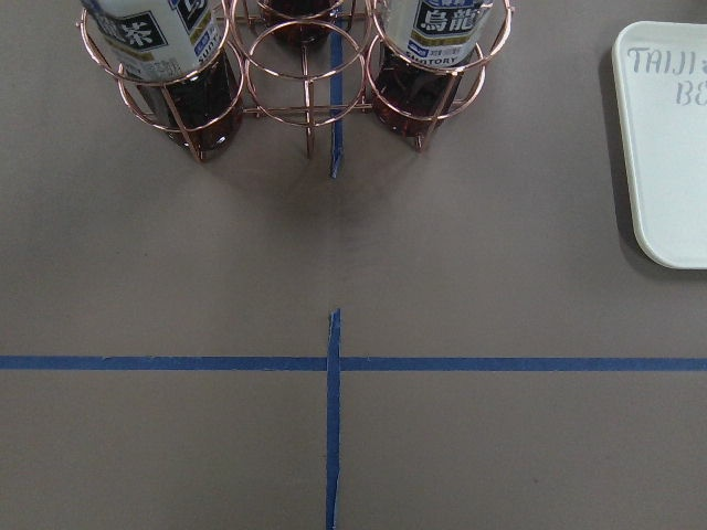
- So is the point at [252, 388] further from the camera than 910 millimetres, would you say? Reply YES or NO.
- NO
- What's the depth to the point at [603, 162]?
- Roughly 429 millimetres
- Under 700 millimetres from the camera, the point at [403, 271]? Reply YES or NO.
- YES
- the depth at the point at [85, 112]?
- Roughly 415 millimetres
- what is distance of the point at [524, 176] to the camera
- Roughly 423 millimetres
